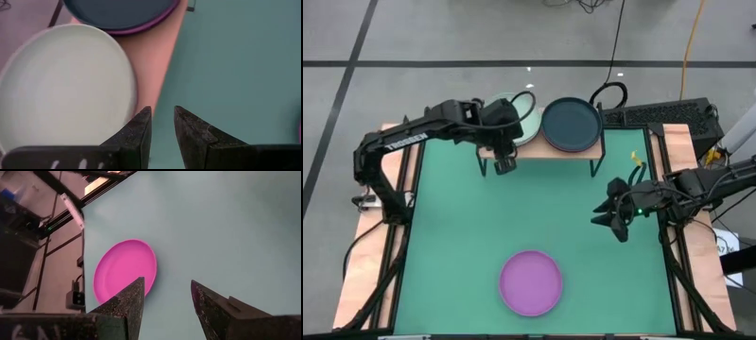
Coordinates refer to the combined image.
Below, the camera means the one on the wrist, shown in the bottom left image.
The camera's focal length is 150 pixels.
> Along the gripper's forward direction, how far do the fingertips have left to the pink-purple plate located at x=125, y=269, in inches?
11.4 inches
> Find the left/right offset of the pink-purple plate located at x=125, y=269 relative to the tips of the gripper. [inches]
left: 3.3 inches
